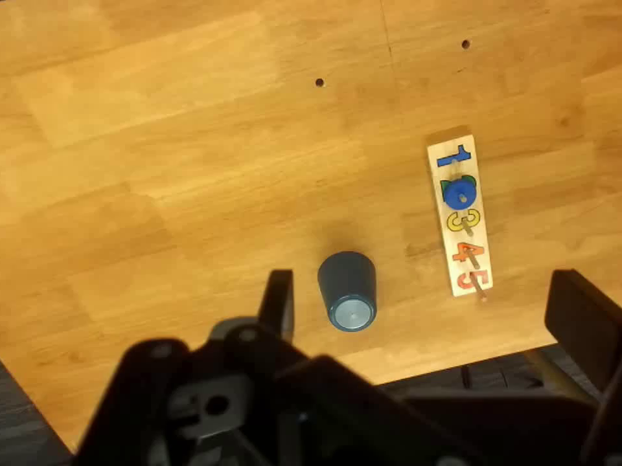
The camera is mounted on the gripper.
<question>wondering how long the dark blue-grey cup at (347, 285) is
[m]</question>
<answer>0.105 m end to end.</answer>
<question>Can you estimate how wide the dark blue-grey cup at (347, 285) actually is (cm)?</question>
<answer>Somewhere near 6.9 cm.</answer>
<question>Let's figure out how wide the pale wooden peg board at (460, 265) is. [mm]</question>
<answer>Best guess: 57 mm.</answer>
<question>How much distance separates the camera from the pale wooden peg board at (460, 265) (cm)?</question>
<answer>It's 63.6 cm away.</answer>
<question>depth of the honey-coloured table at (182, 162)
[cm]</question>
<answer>It's 55.8 cm away.</answer>
